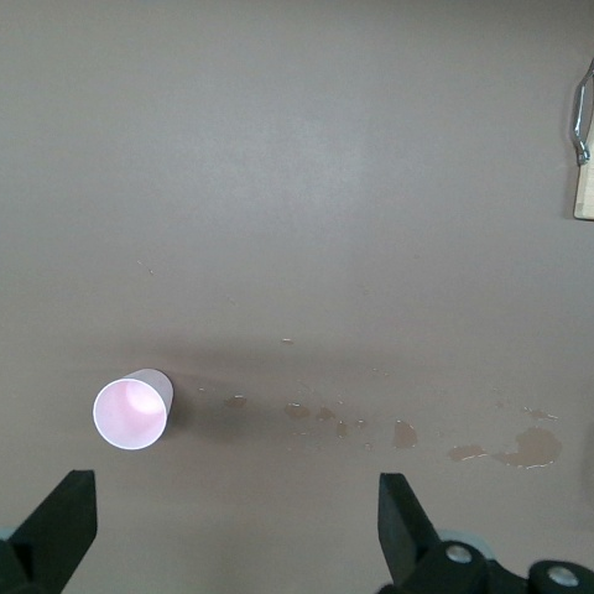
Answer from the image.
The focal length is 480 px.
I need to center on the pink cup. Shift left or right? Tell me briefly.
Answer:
left
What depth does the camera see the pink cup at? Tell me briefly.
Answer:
Roughly 57.0 centimetres.
